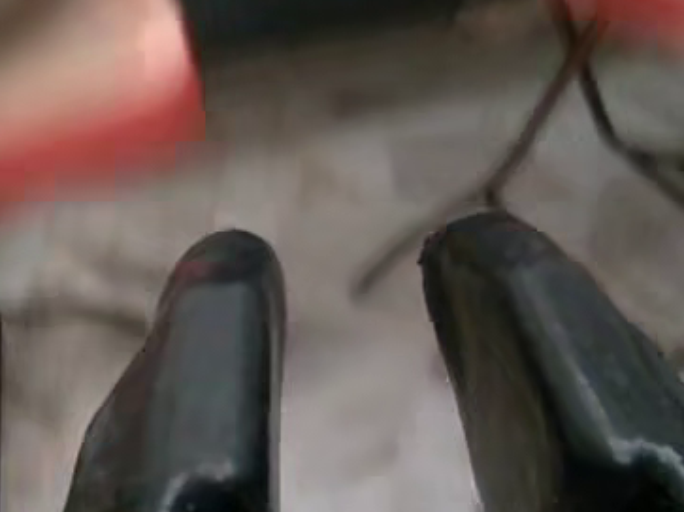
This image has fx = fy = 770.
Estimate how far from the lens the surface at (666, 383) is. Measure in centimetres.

7.0 centimetres

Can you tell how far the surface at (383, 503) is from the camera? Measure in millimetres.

807 millimetres

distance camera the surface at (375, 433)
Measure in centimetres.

84.0 centimetres

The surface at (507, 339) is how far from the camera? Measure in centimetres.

7.2 centimetres

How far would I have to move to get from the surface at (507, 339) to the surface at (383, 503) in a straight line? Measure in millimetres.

779 millimetres

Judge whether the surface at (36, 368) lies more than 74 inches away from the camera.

nope

